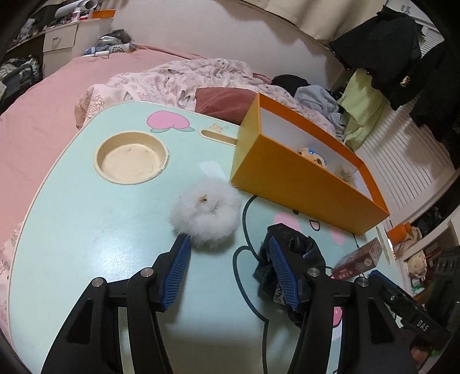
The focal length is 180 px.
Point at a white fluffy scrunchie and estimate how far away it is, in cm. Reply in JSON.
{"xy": [205, 214], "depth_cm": 12.0}
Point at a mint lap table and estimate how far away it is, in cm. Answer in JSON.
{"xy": [86, 230], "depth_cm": 9.8}
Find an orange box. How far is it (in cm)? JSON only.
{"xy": [296, 184], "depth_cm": 16.6}
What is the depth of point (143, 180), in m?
0.14
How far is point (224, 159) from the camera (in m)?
0.20
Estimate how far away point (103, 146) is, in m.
0.15
